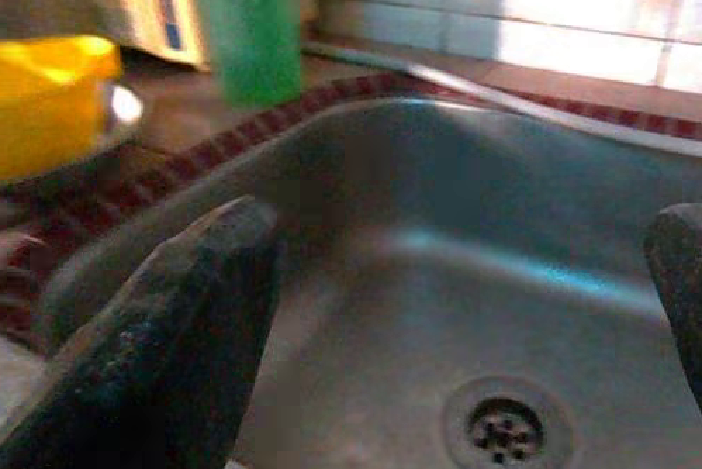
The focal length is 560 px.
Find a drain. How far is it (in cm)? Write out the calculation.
Location: (508, 438)
Edges: (445, 434), (570, 434)
Span in the image = 570 - 445 = 125 px
Physical span ≈ 7.9 cm
Depth = focal length × physical span / span in the image = 560 × 7.9 / 125 = 35.4 cm
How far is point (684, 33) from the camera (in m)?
0.428
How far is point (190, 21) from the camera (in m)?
0.397
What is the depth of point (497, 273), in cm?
46.9
